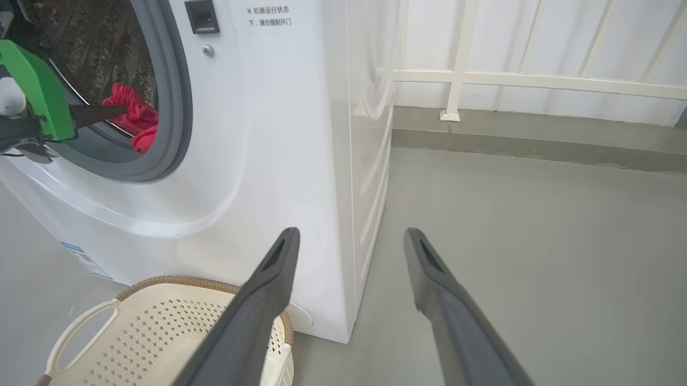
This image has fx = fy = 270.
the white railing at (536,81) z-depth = 89.3 centimeters
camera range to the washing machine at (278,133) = 21.3 centimeters
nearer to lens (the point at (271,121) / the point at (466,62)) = the point at (271,121)
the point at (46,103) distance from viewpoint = 22.6 centimeters
